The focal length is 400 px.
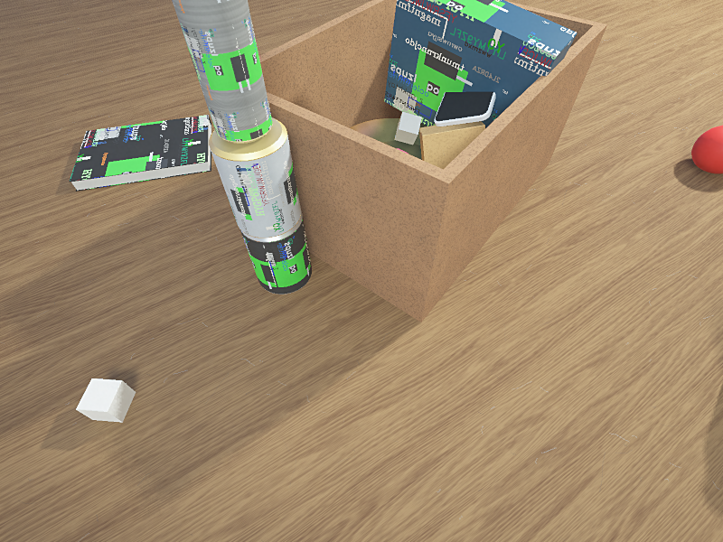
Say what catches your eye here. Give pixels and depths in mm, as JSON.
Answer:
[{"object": "cube", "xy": [408, 128], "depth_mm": 520}, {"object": "can", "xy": [259, 182], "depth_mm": 383}, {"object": "block", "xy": [106, 400], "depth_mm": 414}, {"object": "box", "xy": [468, 52], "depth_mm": 477}]

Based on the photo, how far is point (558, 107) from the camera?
0.531 meters

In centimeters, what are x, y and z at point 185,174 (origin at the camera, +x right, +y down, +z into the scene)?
(-30.2, -16.5, 69.2)

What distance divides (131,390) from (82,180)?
0.405 meters

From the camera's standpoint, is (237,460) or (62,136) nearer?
(237,460)

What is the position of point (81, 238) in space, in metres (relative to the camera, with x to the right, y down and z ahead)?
(-0.418, -0.048, 0.602)

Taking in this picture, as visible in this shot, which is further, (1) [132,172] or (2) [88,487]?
(1) [132,172]

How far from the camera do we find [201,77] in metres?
0.325

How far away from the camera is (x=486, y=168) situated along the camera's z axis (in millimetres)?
399

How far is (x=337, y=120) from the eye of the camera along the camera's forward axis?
638 millimetres

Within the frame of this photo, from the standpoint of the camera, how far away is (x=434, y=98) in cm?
55.4

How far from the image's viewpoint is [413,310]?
49.8 centimetres

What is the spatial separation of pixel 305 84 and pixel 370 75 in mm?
154

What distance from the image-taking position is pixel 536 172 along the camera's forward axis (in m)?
0.641

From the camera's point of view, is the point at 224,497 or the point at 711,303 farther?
the point at 711,303

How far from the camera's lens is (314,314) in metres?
0.514

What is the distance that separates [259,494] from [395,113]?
0.661 m

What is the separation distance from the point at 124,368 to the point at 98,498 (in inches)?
5.38
